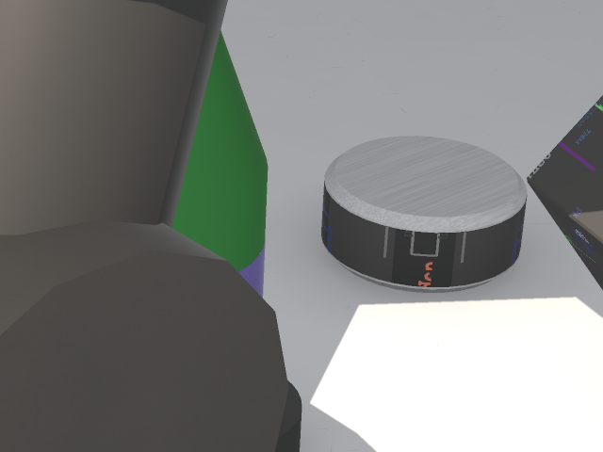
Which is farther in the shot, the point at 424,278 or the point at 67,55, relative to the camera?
the point at 424,278

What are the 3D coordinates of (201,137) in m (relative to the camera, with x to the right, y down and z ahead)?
(-0.026, -0.023, 0.438)

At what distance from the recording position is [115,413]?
0.927 feet

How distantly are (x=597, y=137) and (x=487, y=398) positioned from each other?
6.00 inches

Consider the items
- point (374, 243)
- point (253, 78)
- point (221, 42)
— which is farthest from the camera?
point (253, 78)

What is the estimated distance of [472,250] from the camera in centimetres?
67.4

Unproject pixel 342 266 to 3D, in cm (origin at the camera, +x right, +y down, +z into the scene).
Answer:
(1.7, 1.7, 69.9)

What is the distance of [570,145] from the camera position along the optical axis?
49.7 centimetres

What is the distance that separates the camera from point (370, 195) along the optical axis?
681mm

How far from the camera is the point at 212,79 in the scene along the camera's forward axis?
43.9cm

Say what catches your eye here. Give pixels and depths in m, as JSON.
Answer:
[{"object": "can", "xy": [423, 214], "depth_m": 0.669}]

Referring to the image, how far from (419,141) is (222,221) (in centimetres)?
29.5

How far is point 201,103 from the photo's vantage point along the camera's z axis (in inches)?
11.86

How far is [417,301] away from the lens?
0.677 meters

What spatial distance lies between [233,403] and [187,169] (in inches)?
5.64

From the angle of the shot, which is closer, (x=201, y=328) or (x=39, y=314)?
(x=39, y=314)

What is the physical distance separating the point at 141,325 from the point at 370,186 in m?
0.414

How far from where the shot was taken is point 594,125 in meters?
0.497
